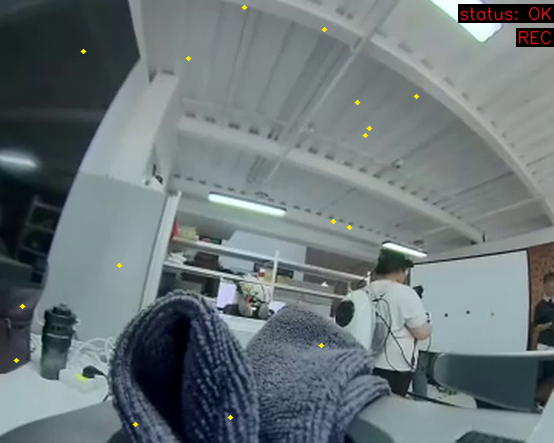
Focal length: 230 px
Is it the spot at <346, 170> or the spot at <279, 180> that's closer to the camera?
spot at <346, 170>
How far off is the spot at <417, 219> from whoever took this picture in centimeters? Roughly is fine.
412
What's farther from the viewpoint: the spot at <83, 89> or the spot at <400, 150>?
spot at <400, 150>
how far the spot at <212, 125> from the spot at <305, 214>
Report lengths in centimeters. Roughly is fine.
256
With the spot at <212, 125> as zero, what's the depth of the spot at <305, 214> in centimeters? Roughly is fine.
200
